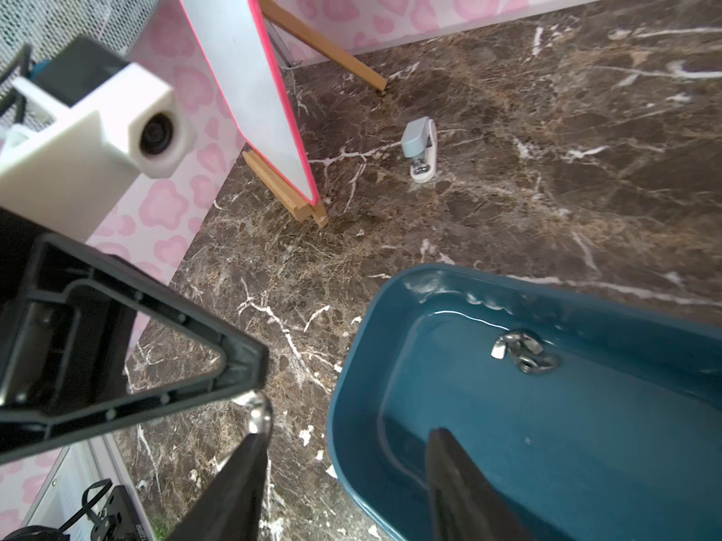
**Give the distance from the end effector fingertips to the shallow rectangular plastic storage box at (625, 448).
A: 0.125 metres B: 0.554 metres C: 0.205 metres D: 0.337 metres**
C: 0.205 metres

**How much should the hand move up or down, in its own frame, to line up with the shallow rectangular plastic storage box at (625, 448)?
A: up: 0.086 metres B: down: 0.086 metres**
B: down: 0.086 metres

